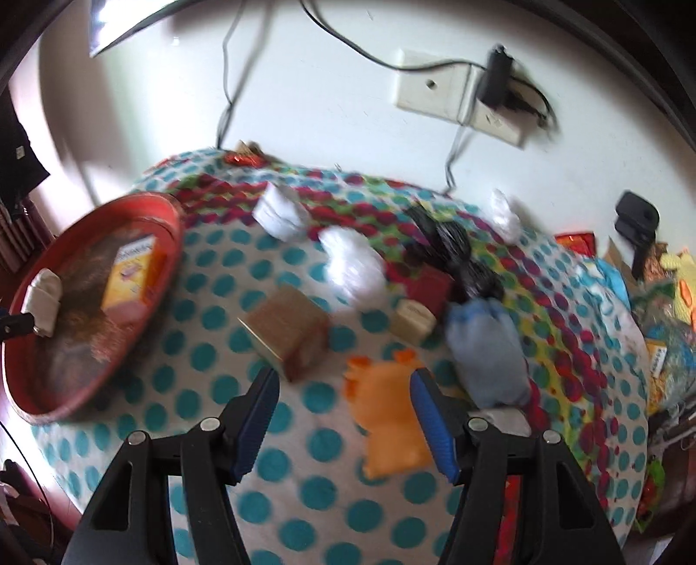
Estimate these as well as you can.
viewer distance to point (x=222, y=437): 6.8 cm
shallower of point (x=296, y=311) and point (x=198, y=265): Point (x=296, y=311)
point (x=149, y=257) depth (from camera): 20.9 cm
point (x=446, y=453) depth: 6.7 cm
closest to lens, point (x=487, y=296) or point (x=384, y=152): Point (x=487, y=296)
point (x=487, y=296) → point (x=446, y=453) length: 17.9 cm
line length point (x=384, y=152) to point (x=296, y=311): 28.7 cm
